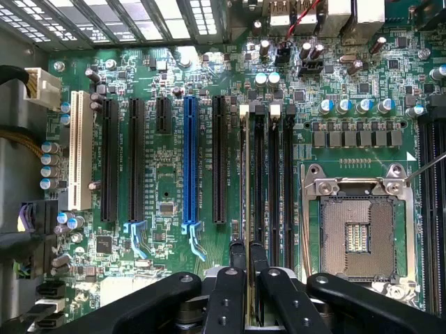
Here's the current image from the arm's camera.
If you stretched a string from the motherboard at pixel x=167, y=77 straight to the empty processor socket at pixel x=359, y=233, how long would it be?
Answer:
Roughly 17.8 cm.
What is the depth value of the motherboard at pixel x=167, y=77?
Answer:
Roughly 20.6 cm.
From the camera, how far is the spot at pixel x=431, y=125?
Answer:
Roughly 18.6 cm.
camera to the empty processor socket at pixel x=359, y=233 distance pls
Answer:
Roughly 18.8 cm.
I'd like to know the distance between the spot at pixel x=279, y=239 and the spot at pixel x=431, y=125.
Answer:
Roughly 13.0 cm.
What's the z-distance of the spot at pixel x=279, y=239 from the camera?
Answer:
Roughly 19.1 cm.
